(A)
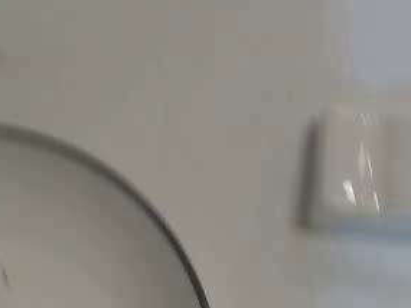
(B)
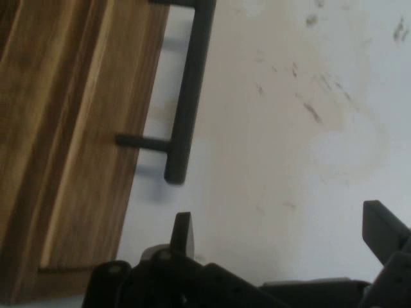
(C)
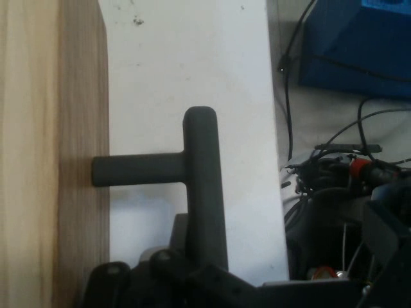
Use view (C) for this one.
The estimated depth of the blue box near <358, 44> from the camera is 69.6 cm.
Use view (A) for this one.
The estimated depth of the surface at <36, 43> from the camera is 35.8 cm.
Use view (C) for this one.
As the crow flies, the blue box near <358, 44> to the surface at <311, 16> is 19.2 cm.
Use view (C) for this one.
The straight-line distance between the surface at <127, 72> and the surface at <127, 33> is 2.7 cm.
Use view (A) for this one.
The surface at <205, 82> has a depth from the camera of 35.3 cm.
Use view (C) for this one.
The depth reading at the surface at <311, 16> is 85.2 cm.
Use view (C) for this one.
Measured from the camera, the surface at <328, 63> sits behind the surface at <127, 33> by 50.9 cm.
